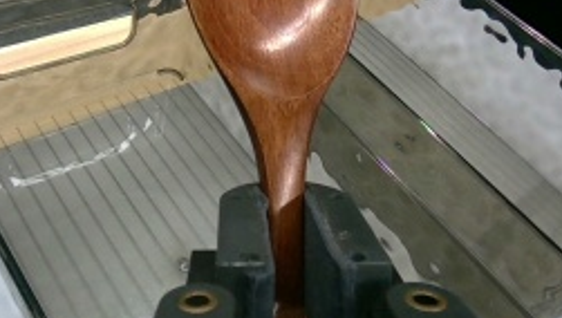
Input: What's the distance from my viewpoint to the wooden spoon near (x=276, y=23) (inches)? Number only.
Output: 4
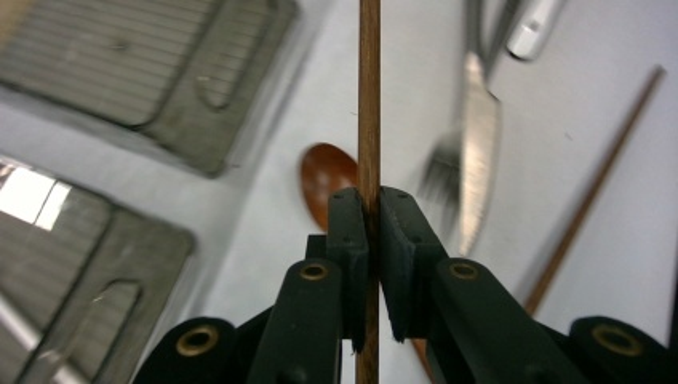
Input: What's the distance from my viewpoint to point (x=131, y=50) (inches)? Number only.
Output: 11
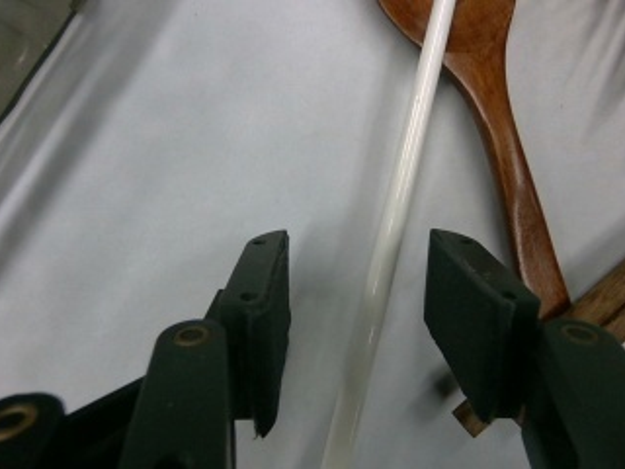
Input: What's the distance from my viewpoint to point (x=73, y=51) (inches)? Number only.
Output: 5
